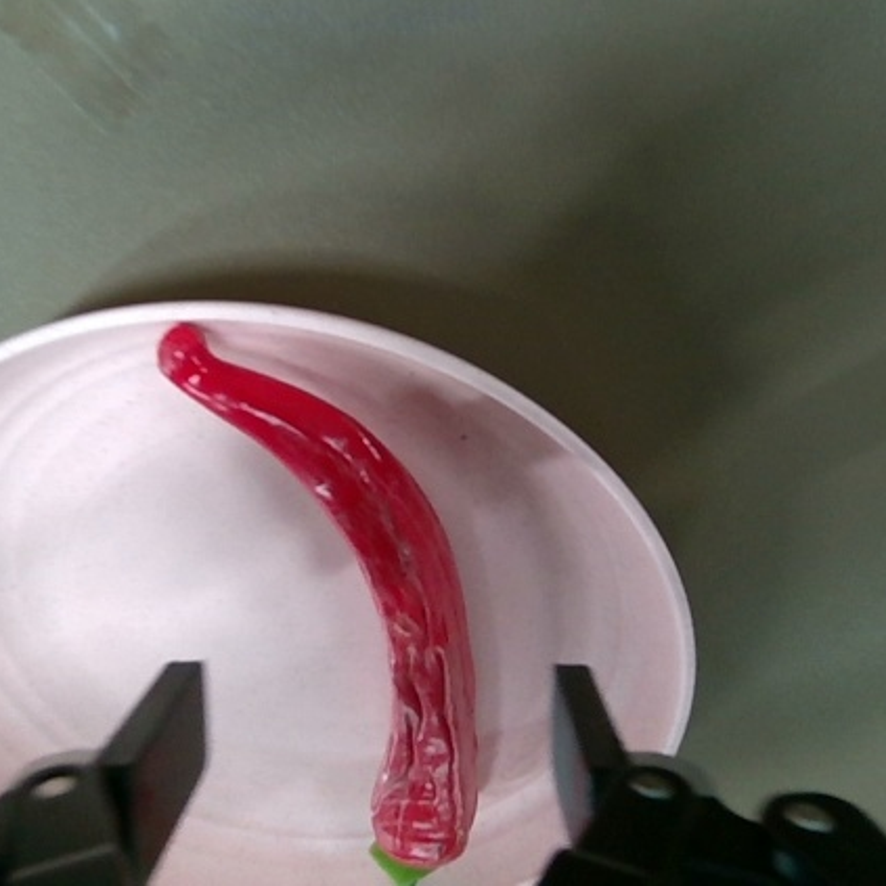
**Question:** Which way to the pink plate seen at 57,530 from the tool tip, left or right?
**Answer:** Left

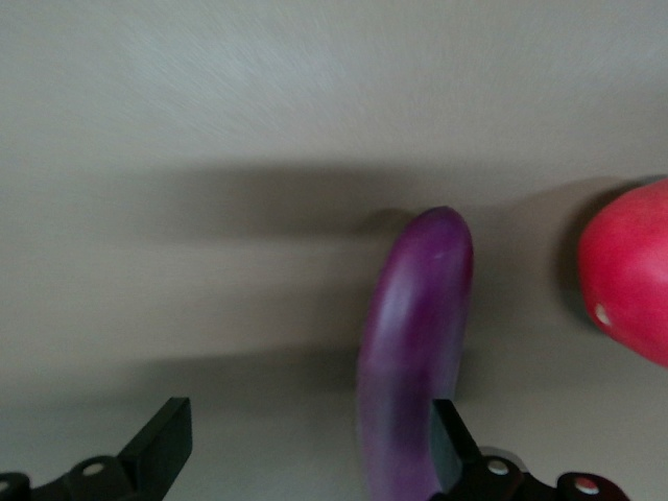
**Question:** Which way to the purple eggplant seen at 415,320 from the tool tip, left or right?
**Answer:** Right

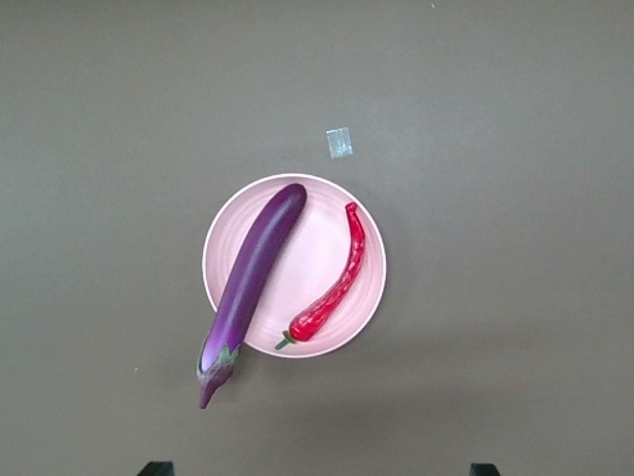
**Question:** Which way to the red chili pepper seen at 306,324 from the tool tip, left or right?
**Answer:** Left

